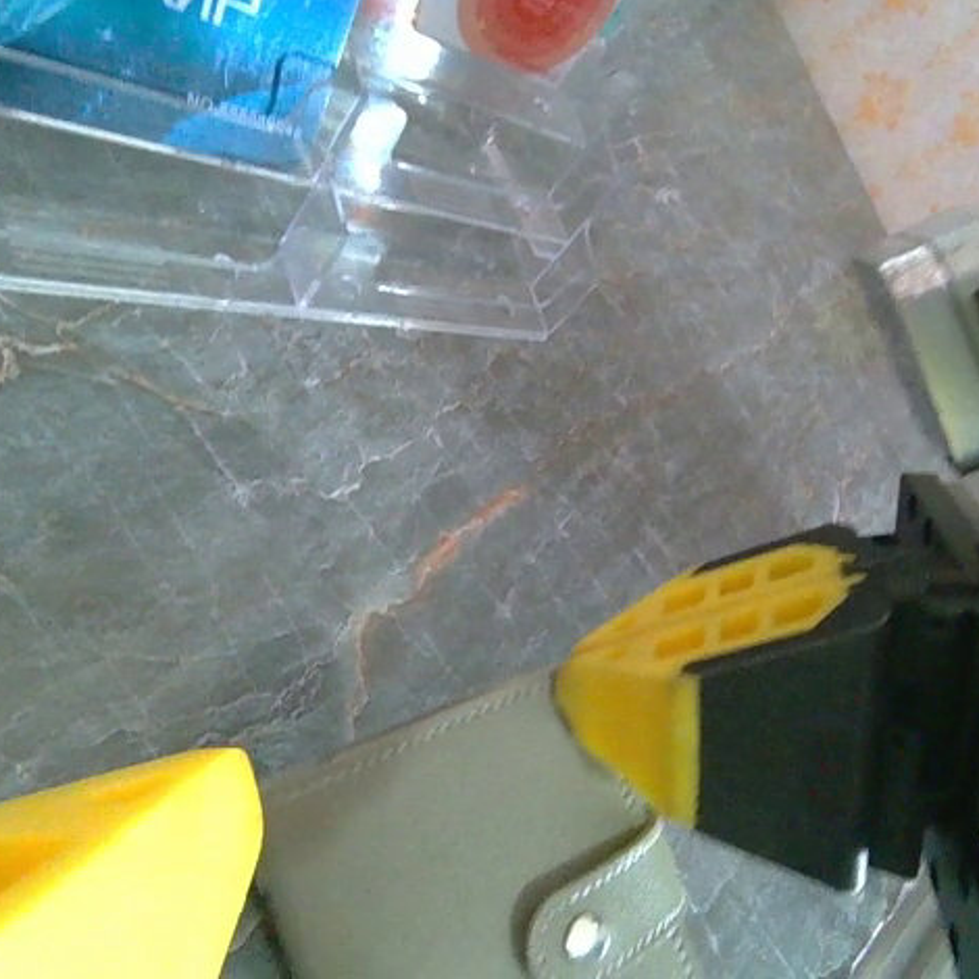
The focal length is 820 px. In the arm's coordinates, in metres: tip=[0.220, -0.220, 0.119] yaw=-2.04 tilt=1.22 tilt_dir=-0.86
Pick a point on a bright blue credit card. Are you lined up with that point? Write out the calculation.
Bright blue credit card: pixel (238, 53)
Where the gripper would land if lowered straight down: (217, 884)
Error right in the image ~ -0.060 m (measured in the arm's xy plane; from this camera angle, the point appears right of the landing spot)
Error up in the image ~ 0.154 m
Image right, in the arm's axes = (cos(yaw), sin(yaw)) = (cos(-2.04), sin(-2.04)) = (-0.452, -0.892)
Image up, in the arm's axes = (-sin(yaw), cos(yaw)) = (0.892, -0.452)
Move = error right * image right + error up * image up = -0.060 * (-0.452, -0.892) + 0.154 * (0.892, -0.452) = (0.164, -0.016) m
Goal = tip + move = (0.220, -0.220) + (0.164, -0.016) = (0.384, -0.236) m
Distance to move = sqrt(0.164**2 + (-0.016)**2) = 0.165 m
Lined up (within 0.02 m)? 0.165 >= 0.02, so no
